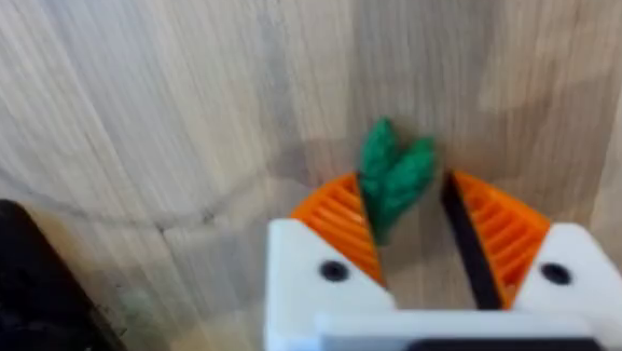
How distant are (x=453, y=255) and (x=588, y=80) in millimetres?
108

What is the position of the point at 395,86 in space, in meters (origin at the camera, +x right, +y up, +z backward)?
(0.036, 0.038, -0.171)

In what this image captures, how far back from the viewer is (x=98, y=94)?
0.551 feet

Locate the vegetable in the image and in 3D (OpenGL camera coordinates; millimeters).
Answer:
(394, 176), at (39, 0, -185)

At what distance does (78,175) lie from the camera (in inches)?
7.43

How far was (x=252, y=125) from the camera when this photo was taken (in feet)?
0.583

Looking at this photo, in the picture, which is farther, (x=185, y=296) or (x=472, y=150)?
(x=185, y=296)

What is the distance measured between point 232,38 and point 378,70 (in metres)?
0.062

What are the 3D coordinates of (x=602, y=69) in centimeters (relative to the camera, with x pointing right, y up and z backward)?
(12.5, 4.5, -17.0)

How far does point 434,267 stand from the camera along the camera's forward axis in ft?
0.749

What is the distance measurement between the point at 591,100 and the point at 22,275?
0.295 metres

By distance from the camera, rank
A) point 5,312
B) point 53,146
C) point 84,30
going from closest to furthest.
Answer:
point 84,30 → point 53,146 → point 5,312

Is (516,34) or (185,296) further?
(185,296)

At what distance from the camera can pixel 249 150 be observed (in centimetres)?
18.4

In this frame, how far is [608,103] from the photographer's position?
178 mm

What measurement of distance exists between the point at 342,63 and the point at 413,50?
3.0cm

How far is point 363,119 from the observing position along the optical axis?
0.584 ft

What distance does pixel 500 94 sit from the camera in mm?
174
